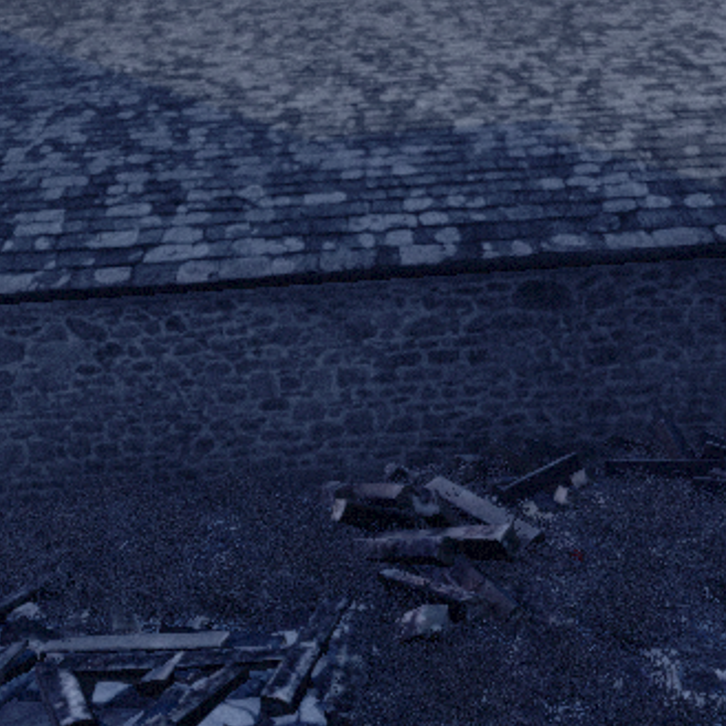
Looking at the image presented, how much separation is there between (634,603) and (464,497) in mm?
2141

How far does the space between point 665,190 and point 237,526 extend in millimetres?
6596

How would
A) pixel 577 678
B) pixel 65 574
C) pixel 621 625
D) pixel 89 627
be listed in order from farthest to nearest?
pixel 65 574
pixel 89 627
pixel 621 625
pixel 577 678

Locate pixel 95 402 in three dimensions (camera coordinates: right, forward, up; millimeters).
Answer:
(-3284, 8861, -478)

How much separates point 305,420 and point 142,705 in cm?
418

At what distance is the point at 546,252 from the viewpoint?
324 inches

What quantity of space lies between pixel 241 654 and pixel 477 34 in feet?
33.4

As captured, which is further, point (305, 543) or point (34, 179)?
point (34, 179)

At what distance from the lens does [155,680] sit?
5.07 m

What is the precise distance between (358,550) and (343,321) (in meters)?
3.16

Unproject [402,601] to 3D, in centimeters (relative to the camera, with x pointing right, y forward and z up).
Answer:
(31, 543, -181)

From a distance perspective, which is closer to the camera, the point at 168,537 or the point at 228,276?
the point at 168,537

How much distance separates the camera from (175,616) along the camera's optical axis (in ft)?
19.8

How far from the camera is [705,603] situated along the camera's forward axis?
5.40 metres

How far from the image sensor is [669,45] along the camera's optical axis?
36.0ft

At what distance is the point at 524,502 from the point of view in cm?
737

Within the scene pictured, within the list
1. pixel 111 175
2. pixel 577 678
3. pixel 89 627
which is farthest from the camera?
pixel 111 175

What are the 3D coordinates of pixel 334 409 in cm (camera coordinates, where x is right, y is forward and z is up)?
(-35, 879, -56)

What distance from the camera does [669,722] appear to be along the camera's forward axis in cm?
404

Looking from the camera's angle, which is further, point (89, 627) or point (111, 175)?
point (111, 175)

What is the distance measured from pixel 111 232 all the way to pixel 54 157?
6.59 feet

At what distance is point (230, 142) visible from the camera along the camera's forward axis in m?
10.0

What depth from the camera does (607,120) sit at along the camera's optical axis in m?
9.75
